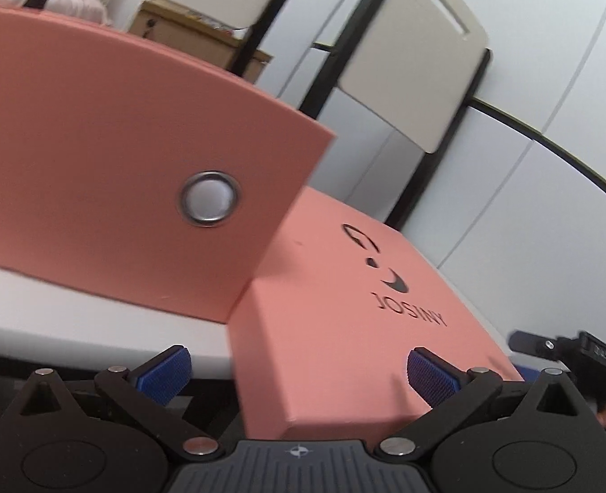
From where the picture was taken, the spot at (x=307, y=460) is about 53 mm away.
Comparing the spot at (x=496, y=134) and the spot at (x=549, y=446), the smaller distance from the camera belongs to the spot at (x=549, y=446).
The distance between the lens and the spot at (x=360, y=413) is 127 mm.
